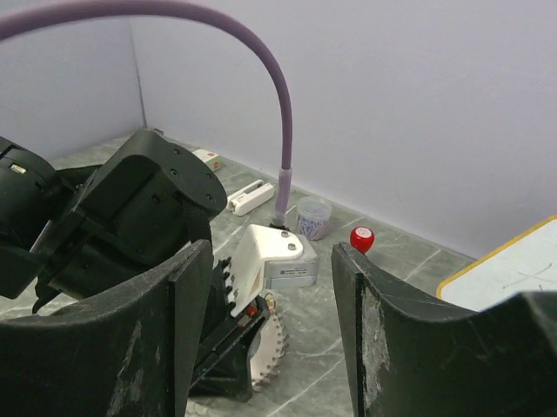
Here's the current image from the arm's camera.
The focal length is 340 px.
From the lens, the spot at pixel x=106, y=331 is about 62 millimeters away.
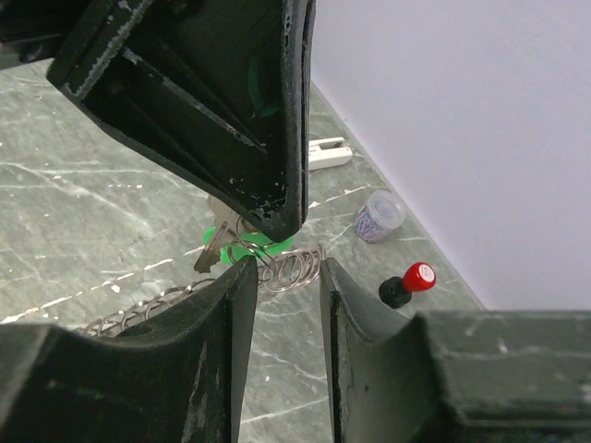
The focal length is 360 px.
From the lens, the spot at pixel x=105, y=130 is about 102 millimeters away.
